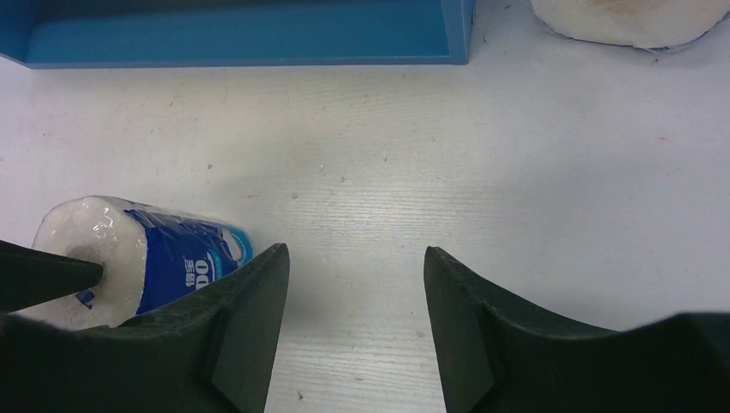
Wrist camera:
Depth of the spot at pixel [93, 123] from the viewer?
15.8 in.
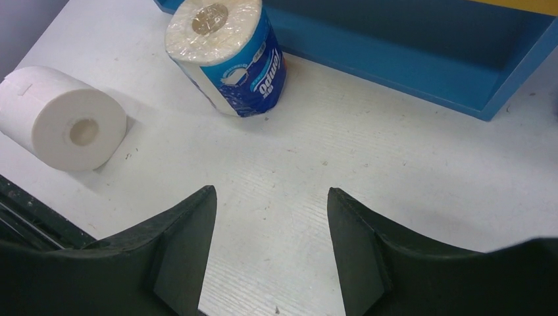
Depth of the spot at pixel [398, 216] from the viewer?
10.9 in.
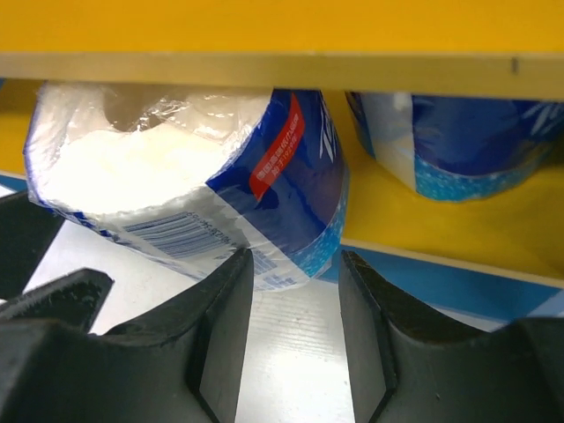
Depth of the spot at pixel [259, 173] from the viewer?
4.7 in.
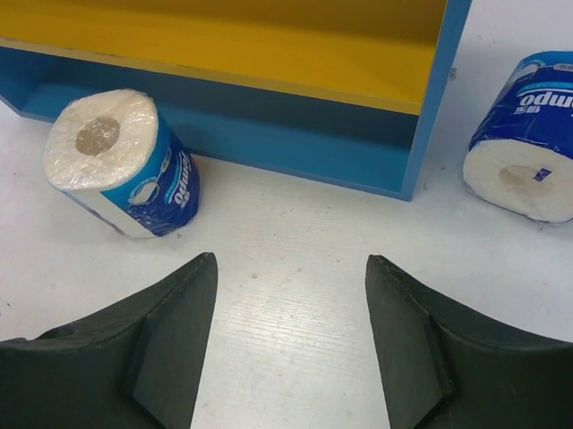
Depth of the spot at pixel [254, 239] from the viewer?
15.5 in.
